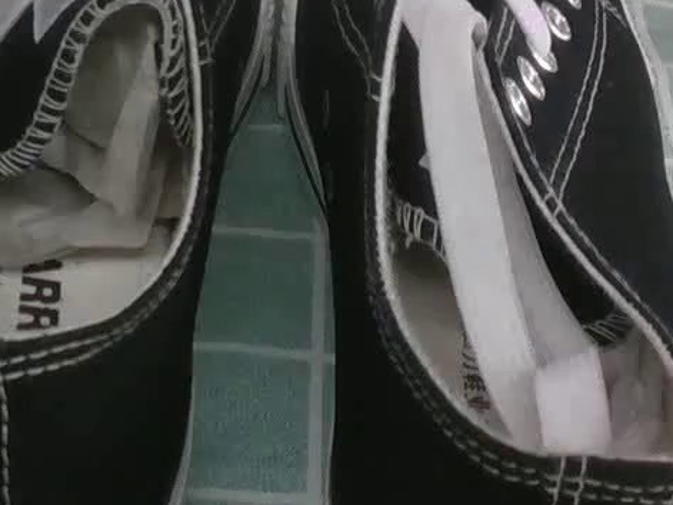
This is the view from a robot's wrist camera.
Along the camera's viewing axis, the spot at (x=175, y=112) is 10.2 inches out.
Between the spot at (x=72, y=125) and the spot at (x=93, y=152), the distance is 0.3 inches.
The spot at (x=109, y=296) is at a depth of 10.5 inches.
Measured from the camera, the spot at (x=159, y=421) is 9.1 inches away.
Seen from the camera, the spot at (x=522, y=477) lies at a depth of 7.1 inches.
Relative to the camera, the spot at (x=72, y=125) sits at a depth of 10.3 inches.
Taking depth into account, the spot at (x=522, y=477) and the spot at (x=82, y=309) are 4.6 inches apart.
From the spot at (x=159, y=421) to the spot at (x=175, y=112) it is 2.6 inches.
